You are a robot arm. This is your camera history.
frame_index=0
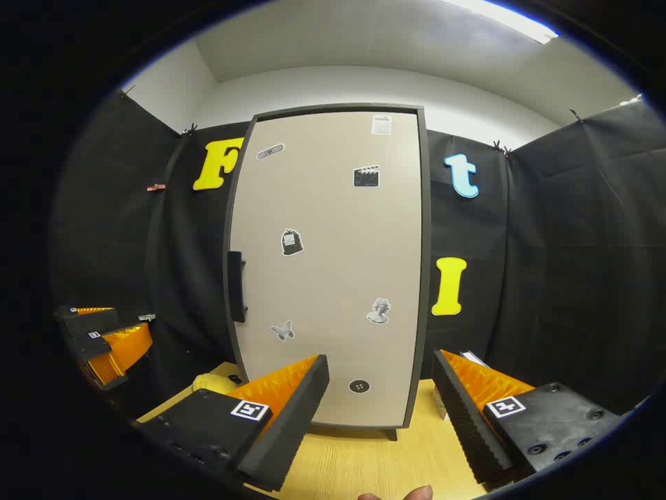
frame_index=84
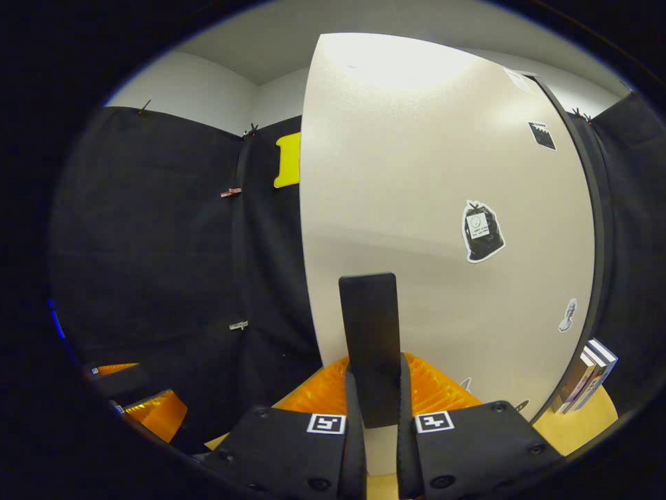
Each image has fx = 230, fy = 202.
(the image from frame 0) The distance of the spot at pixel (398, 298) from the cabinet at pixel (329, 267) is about 0.131 m.
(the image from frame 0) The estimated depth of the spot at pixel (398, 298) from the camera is 0.356 m.
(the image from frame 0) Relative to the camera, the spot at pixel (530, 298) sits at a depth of 0.641 m.
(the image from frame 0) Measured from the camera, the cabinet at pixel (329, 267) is 0.379 m away.
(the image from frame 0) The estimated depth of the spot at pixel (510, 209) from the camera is 0.804 m.
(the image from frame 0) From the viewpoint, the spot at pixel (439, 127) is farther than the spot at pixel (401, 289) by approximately 0.613 m.
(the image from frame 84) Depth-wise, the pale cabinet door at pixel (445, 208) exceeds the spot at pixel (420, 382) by 0.042 m.
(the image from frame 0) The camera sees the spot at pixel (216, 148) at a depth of 0.870 m.
